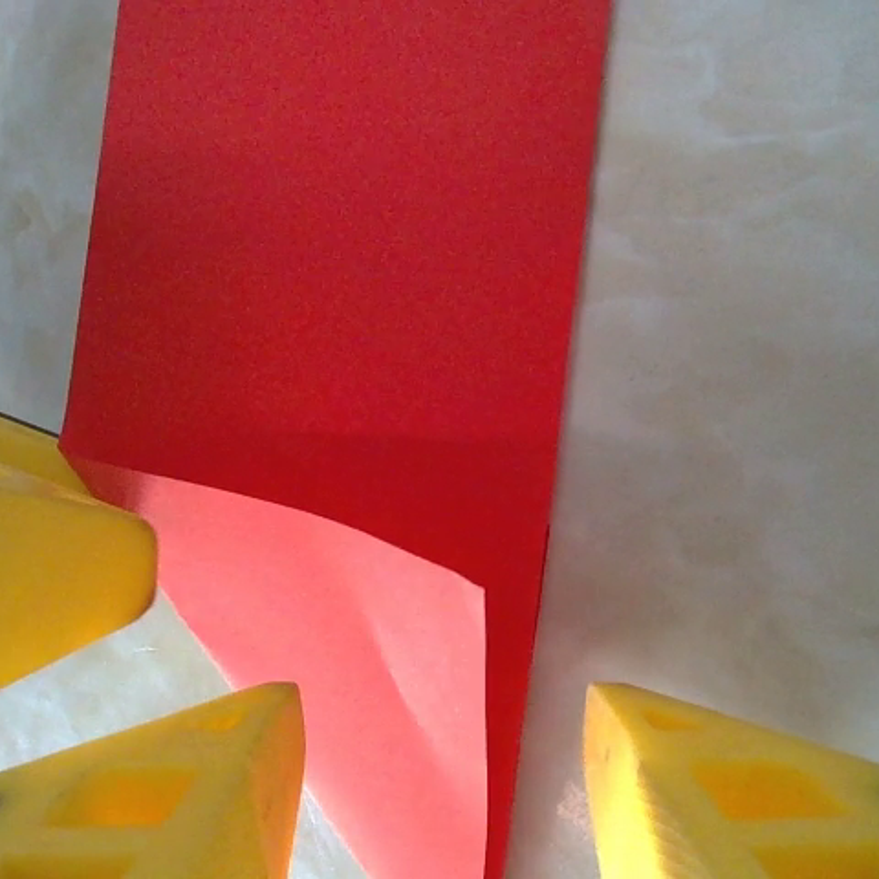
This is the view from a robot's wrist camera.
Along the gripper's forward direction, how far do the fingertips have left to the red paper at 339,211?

About 3.7 in

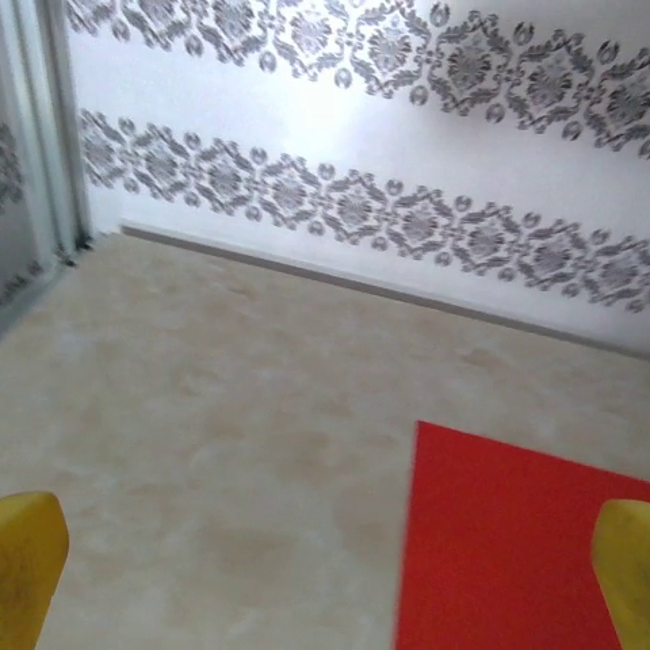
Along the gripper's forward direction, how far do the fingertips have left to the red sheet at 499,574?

About 5.8 in

